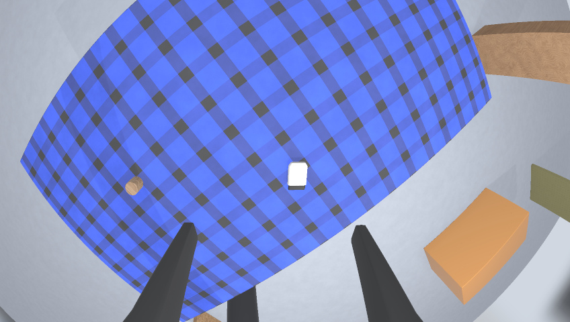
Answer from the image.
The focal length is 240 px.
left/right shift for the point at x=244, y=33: 5.0 centimeters left
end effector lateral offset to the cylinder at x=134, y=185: 23.9 centimeters left
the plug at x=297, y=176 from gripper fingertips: 28.9 centimeters
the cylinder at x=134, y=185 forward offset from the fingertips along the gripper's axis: 19.6 centimeters
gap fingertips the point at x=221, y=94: 29.0 centimeters
